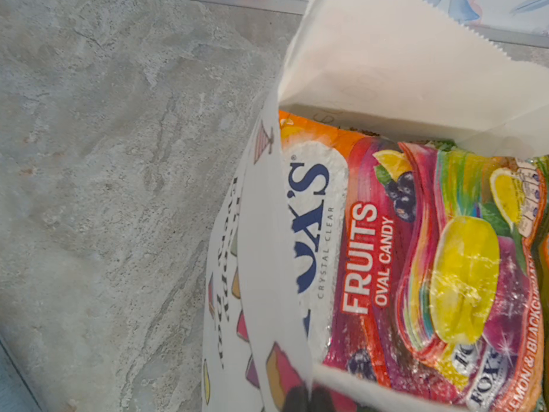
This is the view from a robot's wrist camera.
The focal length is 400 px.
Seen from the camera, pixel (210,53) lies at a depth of 16.8 in.
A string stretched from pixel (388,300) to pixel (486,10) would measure 22.7 in.
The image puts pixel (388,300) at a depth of 6.5 in.
